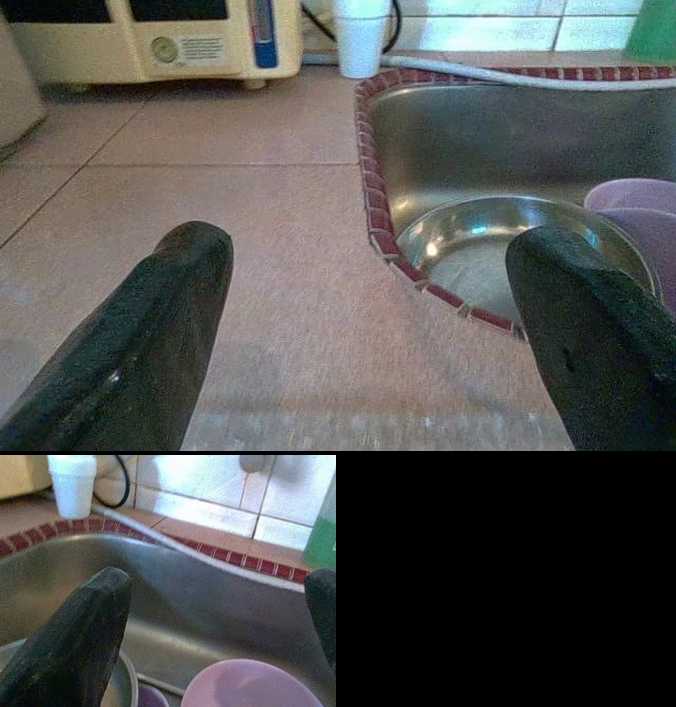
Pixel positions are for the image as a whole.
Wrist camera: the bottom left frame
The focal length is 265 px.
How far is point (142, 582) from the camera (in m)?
0.351
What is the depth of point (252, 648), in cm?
34.7
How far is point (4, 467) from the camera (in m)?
0.294
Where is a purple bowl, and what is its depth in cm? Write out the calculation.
Pixel: (250, 690)
Opposite edges: (186, 689), (308, 689)
Size in pixels = 308 - 186 = 122 px
Real size ≈ 13.3 cm
Distance from the camera = focal length × real size / size in pixels = 265 × 13.3 / 122 = 28.9 cm
